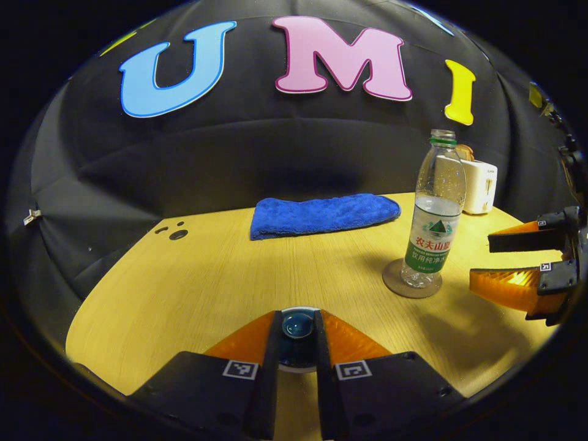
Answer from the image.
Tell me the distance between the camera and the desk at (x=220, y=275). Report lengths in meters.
0.295 m

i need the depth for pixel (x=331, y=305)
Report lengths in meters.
0.222 m

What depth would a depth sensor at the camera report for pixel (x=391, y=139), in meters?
0.430 m

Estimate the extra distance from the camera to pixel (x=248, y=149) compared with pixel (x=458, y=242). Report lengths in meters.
0.136 m

